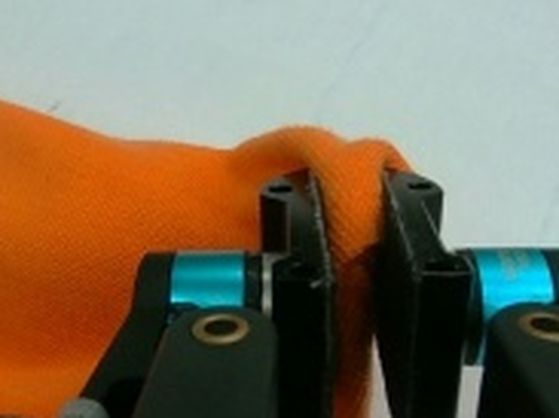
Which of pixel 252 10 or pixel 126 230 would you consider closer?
pixel 126 230

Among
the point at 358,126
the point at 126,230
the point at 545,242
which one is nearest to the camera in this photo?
the point at 126,230

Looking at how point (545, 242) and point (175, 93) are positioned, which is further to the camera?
point (175, 93)

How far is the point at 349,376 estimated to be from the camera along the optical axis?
102 mm

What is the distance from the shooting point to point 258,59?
0.706 feet

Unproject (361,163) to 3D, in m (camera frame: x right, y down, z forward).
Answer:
(0.015, -0.008, 0.119)

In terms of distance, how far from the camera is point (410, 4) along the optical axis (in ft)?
0.745

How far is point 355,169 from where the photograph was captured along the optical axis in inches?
4.59

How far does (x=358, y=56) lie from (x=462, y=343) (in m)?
0.144

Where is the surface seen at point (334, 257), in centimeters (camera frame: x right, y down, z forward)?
(0.9, 0.8, 10.2)

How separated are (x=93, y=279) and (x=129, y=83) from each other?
0.291 feet

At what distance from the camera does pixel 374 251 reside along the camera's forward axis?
10.5 cm

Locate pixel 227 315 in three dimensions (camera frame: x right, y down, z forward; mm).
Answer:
(-6, 13, 79)

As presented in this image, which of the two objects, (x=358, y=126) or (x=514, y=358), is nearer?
(x=514, y=358)

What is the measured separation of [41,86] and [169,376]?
0.551ft

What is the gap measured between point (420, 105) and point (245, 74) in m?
0.055

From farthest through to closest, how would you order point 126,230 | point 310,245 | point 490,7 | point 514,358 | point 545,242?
point 490,7
point 545,242
point 126,230
point 310,245
point 514,358

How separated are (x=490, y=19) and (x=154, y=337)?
0.180 metres

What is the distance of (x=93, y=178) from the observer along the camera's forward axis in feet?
0.498

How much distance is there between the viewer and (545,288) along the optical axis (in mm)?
85

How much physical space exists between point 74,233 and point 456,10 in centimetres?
14.8

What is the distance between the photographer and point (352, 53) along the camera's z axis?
0.215m

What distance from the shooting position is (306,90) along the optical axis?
0.678 feet
